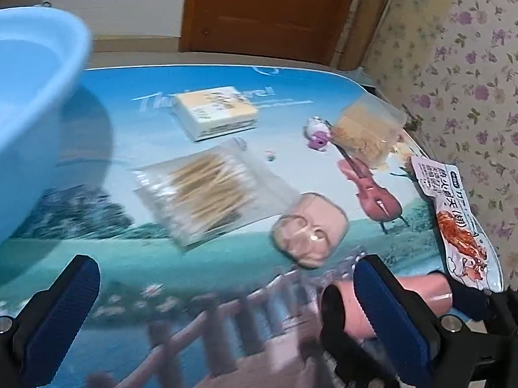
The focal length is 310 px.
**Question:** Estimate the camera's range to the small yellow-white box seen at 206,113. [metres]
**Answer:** About 0.254 metres from the camera.

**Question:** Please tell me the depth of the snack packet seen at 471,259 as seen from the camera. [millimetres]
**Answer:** That's 194 millimetres.

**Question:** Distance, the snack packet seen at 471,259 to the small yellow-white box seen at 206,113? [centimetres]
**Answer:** That's roughly 26.0 centimetres.

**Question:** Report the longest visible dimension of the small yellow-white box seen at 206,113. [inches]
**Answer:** 2.6 inches, roughly.

